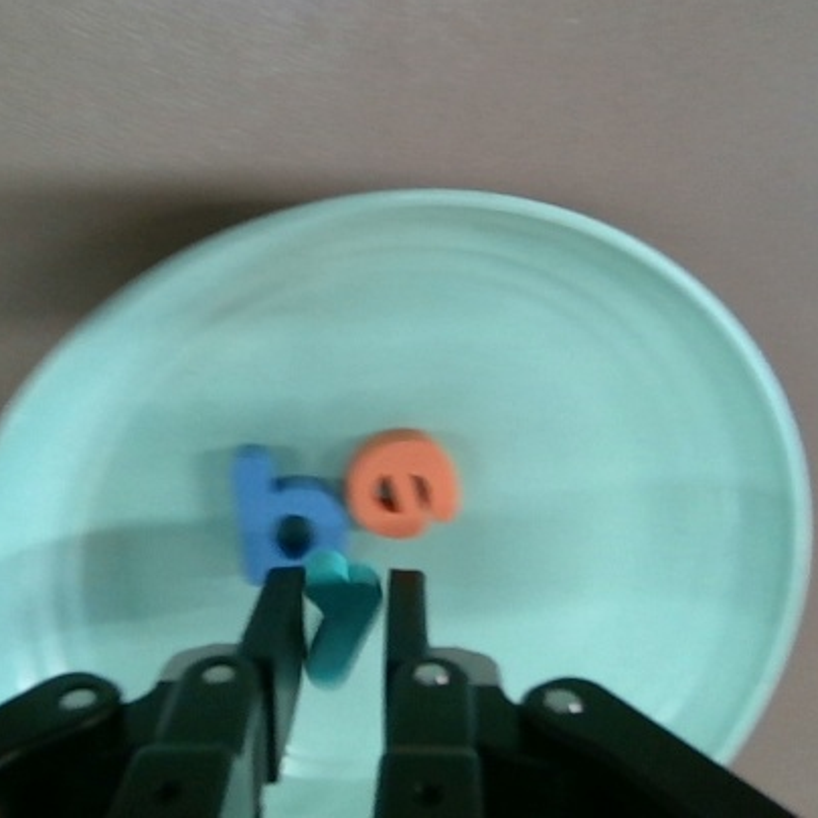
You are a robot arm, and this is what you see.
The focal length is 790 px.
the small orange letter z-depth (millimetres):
183
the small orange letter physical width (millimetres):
26
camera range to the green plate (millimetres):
204
